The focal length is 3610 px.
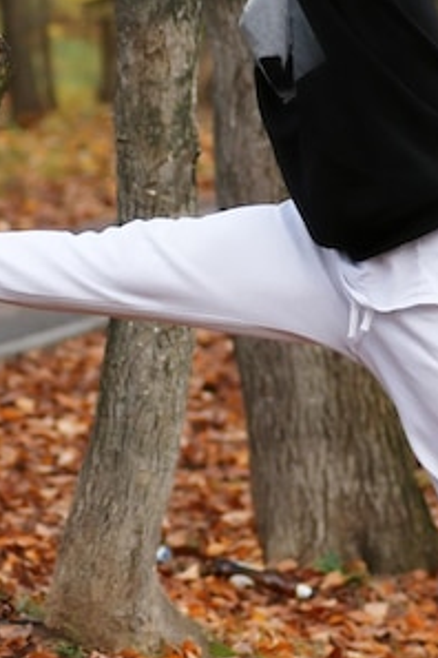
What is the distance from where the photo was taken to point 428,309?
8397 millimetres

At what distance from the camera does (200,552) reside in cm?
1605

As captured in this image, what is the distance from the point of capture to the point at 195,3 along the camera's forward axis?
11.9 m

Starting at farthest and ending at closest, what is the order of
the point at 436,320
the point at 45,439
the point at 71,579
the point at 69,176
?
the point at 69,176
the point at 45,439
the point at 71,579
the point at 436,320

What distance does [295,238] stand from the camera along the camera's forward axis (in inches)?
342

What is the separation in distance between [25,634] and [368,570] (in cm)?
371

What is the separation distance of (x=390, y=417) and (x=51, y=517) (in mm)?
1944

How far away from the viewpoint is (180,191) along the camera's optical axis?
12.1 m

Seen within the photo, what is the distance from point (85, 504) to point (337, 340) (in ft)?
12.4

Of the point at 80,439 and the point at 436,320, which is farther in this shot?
the point at 80,439

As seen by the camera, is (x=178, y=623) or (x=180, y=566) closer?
(x=178, y=623)

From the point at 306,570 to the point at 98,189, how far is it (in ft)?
62.3

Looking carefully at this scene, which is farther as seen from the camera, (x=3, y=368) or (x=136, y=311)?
(x=3, y=368)

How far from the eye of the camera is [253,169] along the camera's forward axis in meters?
14.8

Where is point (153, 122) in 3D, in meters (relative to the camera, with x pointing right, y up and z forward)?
(-0.22, 0.68, 11.98)

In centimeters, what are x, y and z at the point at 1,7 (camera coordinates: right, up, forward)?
(-265, 390, 4386)

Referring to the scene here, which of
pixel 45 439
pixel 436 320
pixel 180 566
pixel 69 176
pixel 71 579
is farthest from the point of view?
pixel 69 176

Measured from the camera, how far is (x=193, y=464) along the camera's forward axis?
19.4m

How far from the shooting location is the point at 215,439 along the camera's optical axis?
20337mm

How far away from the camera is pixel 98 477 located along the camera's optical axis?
12.5 meters

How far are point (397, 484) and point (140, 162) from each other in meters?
4.02

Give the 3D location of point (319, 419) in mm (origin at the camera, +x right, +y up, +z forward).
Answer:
(427, -384, 15319)

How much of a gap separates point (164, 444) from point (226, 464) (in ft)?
23.3
